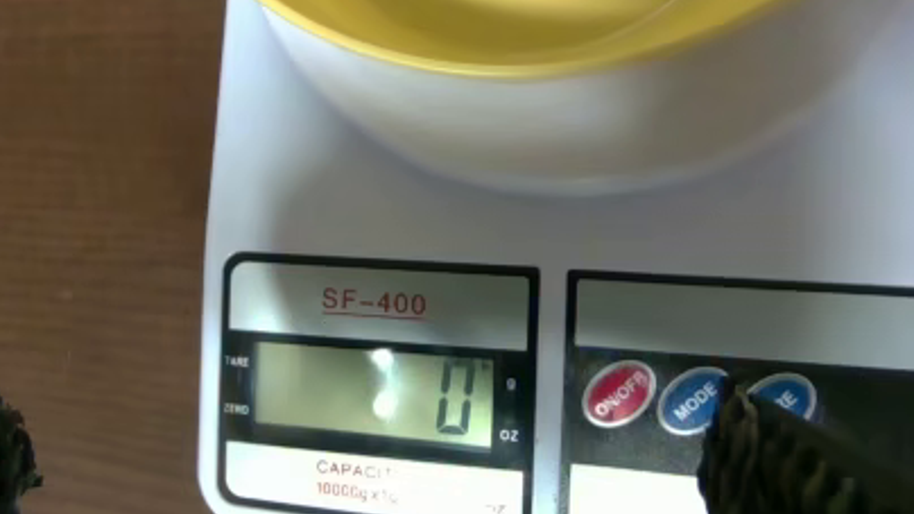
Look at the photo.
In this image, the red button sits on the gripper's right.
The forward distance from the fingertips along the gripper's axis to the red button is four centimetres.
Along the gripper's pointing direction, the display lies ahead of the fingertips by five centimetres.
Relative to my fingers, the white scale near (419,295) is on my right.
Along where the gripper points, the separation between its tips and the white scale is six centimetres.
